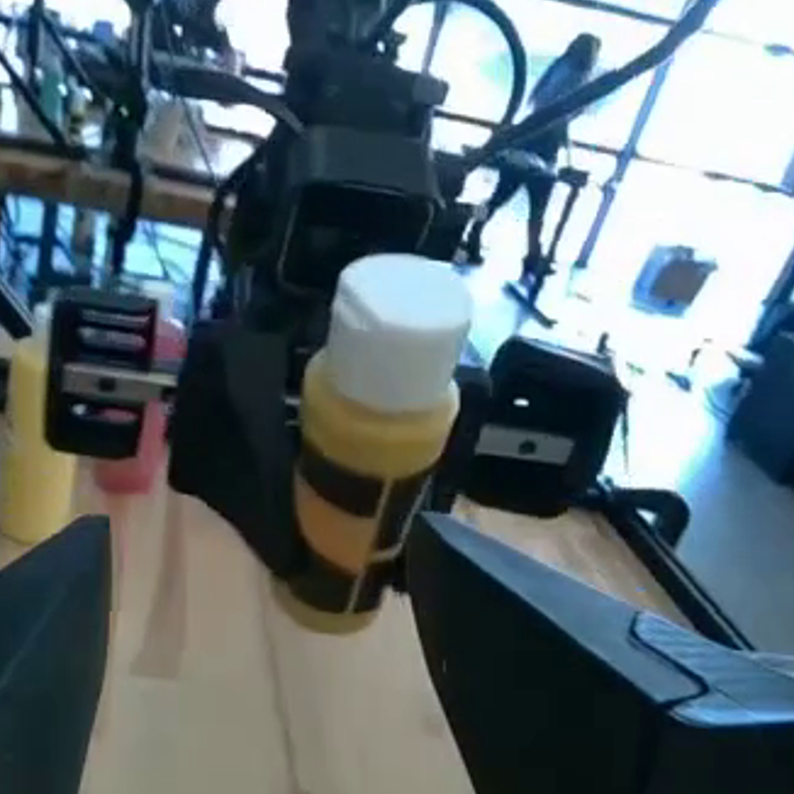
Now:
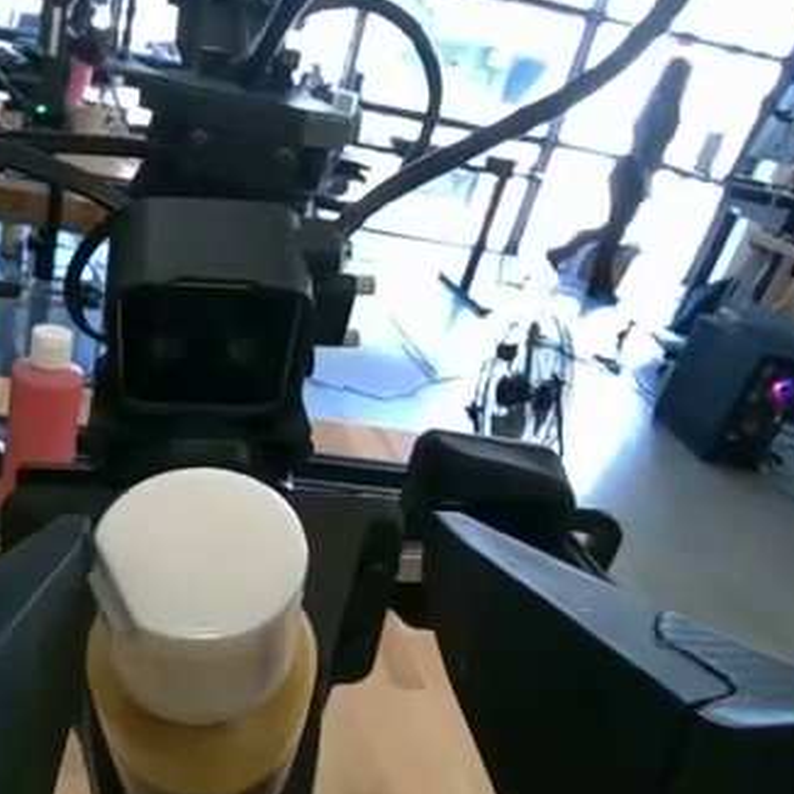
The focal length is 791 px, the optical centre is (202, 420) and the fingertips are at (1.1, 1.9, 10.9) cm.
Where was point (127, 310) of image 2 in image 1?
[302, 202]
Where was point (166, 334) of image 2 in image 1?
[326, 229]
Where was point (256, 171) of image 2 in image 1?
[374, 120]
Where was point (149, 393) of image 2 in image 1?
[302, 278]
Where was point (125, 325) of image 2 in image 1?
[297, 215]
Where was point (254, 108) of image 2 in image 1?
[374, 69]
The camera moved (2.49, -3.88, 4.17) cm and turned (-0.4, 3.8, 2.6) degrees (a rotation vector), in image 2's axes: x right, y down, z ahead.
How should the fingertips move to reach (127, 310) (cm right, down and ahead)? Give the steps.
Match in image 1: (302, 202)
Lens distortion: small
Without the rotation = (302, 202) rotated by (0.4, -3.8, -2.6) degrees = (239, 194)
Disparity in y = 194 - 310 = -116 px
Pixels from centre = 194 - 420 = -226 px
Depth = (focal length * move down - pixels from centre * move ahead) / disparity = (791 * (-3.88) - (-226) * 4.17) / (-116) = (-3069.08 - (-942.42)) / (-116) = -2126.66 / (-116) = 18.3 cm
Right of the camera = (x - centre x) * depth / focal length = (127 - 202) * 18.3 / 791 = -1.7 cm
Down from the camera = (y - centre y) * depth / focal length = (310 - 420) * 18.3 / 791 = -2.5 cm
From the fingertips = (right, down, depth) - fingertips = (-1.7, -2.5, 18.3) - (1.1, 1.9, 10.9) = (-2.8, -4.4, 7.4) cm
Would the fingertips close on that exact spot? no
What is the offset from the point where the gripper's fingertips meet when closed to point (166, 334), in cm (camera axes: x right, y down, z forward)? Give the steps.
Match in image 1: (326, 229)
Lens distortion: small
Without the rotation = (326, 229) rotated by (0.4, -3.8, -2.6) degrees = (264, 220)
Disparity in y = 220 - 334 = -114 px
Pixels from centre = 220 - 420 = -200 px
Depth = (focal length * move down - pixels from centre * move ahead) / disparity = (791 * (-3.88) - (-200) * 4.17) / (-114) = (-3069.08 - (-834)) / (-114) = -2235.08 / (-114) = 19.6 cm
Right of the camera = (x - centre x) * depth / focal length = (166 - 202) * 19.6 / 791 = -0.9 cm
Down from the camera = (y - centre y) * depth / focal length = (334 - 420) * 19.6 / 791 = -2.1 cm
From the fingertips = (right, down, depth) - fingertips = (-0.9, -2.1, 19.6) - (1.1, 1.9, 10.9) = (-2.0, -4.0, 8.7) cm
Would the fingertips close on that exact spot? no
